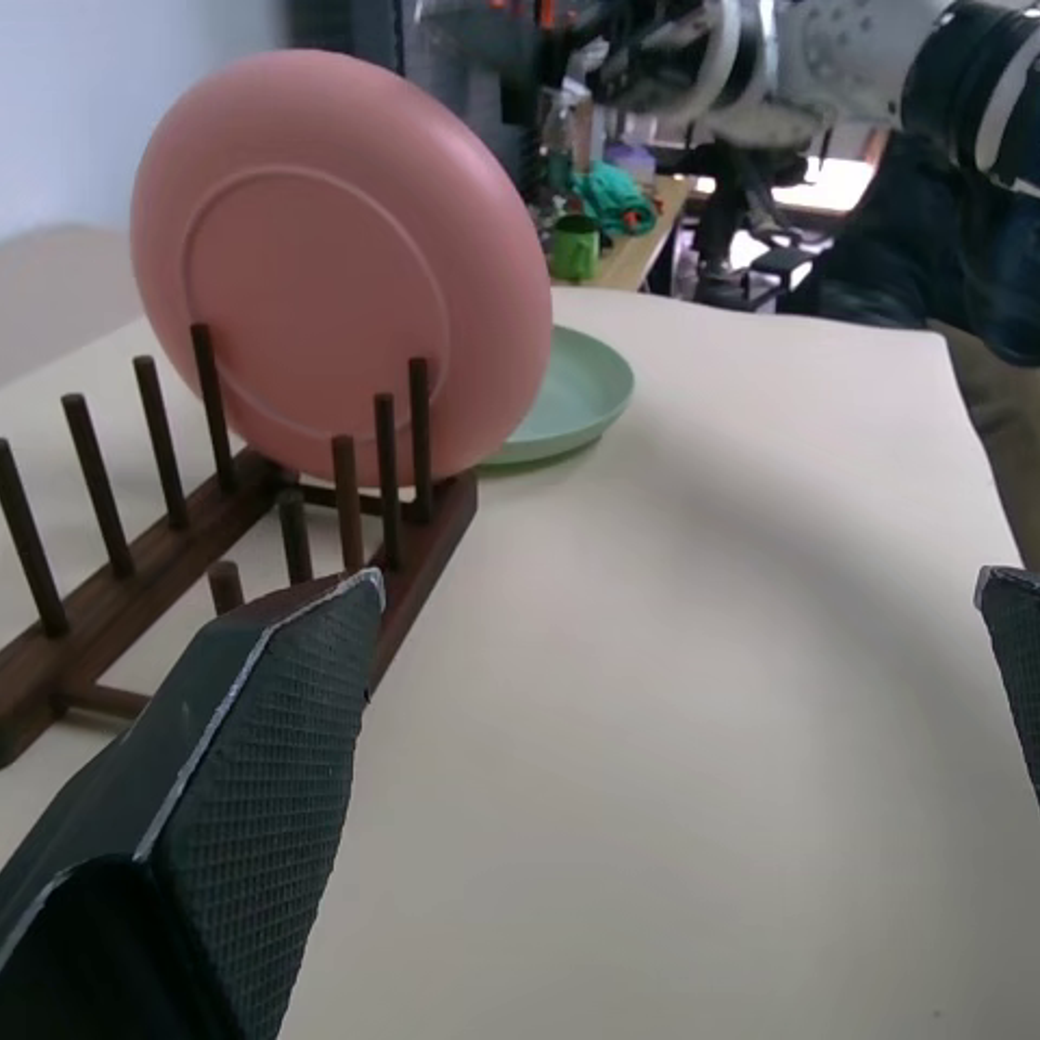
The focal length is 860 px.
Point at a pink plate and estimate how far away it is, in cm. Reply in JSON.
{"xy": [321, 215], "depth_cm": 32.4}
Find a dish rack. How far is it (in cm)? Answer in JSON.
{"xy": [3, 703], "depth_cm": 27.6}
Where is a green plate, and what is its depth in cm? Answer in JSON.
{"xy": [590, 380], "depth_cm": 55.5}
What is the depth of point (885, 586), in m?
0.393
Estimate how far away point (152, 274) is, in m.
0.354
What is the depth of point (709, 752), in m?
0.298
